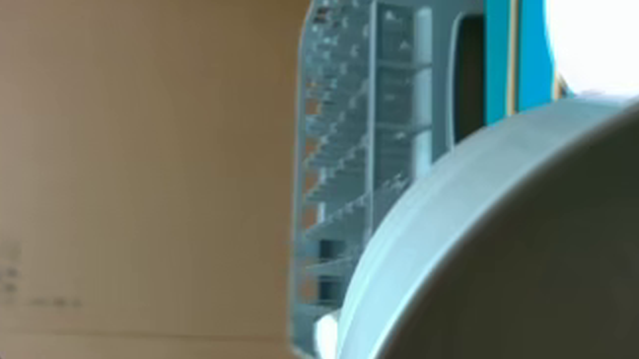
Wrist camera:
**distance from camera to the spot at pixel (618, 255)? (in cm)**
13.8cm.

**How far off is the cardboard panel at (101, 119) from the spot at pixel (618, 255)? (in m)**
1.039m.

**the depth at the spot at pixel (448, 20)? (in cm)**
53.1cm.

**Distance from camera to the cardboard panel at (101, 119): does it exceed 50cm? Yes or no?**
Yes.

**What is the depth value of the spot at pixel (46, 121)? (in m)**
1.065m.

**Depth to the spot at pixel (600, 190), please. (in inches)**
5.2in.

